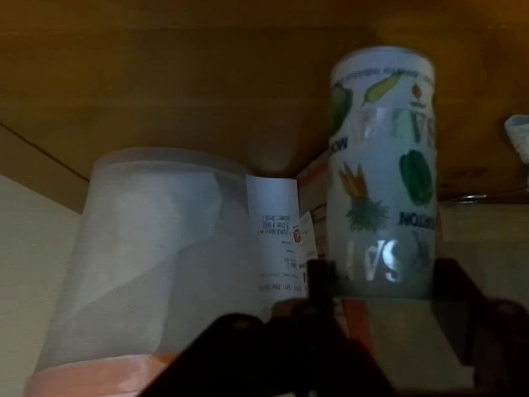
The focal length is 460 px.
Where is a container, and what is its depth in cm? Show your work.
Location: (382, 175)
Edges: (381, 46), (381, 297)
Size in pixels = 297 - 46 = 251 px
Actual size ≈ 8.8 cm
Depth = focal length · actual size / size in pixels = 460 · 8.8 / 251 = 16.1 cm
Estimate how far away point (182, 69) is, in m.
0.27
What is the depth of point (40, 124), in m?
0.35
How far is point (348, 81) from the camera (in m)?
0.17
